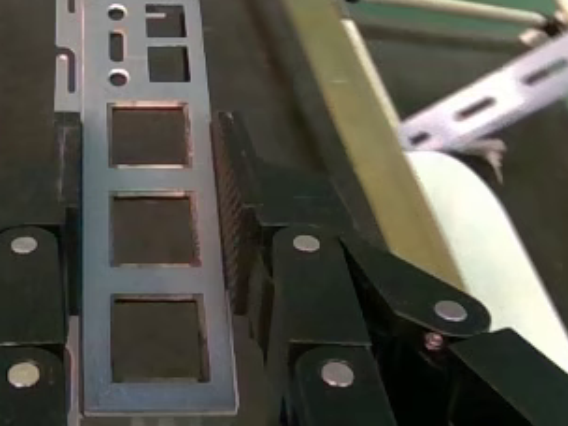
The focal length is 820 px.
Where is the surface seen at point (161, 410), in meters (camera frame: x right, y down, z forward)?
(-0.021, 0.033, 0.140)

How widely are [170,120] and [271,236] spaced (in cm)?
4.9

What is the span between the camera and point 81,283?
5.56 inches

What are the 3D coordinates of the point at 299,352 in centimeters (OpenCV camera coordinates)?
(0.1, 1.7, 10.5)

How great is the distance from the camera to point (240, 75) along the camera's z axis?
0.357 metres

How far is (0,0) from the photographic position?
27.8 cm

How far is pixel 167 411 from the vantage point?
0.461 ft

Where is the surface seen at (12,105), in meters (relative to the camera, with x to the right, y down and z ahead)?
(-0.092, -0.036, 0.266)

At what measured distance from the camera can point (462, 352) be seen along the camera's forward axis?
108 millimetres

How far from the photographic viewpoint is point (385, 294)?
117 millimetres

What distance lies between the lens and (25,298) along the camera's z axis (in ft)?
0.347

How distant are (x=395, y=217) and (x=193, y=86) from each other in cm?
22.7

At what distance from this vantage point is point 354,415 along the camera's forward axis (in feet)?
0.312

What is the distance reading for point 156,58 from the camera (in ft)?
0.561
